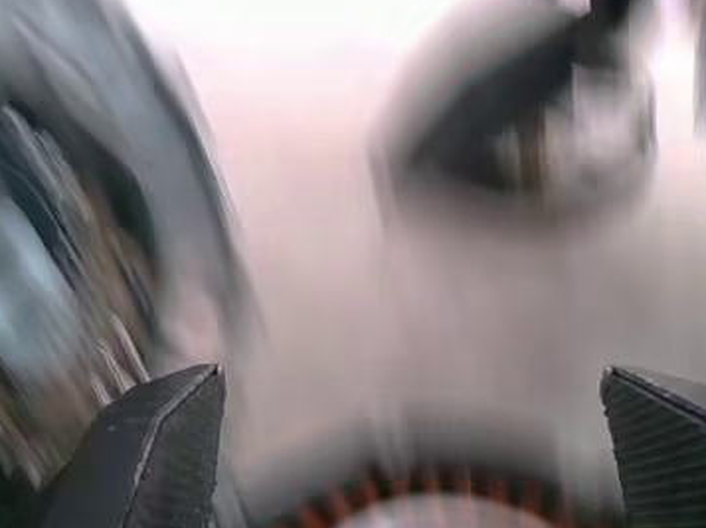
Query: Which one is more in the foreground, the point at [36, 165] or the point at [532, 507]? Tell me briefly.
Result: The point at [36, 165] is nearer the lens.
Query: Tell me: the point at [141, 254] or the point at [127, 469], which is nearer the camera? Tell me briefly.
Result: The point at [127, 469], by the look of it.
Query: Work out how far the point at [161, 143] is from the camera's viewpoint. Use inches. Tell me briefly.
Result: It's 5 in away.
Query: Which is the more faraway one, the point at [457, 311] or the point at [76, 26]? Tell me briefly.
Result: The more distant is the point at [457, 311].
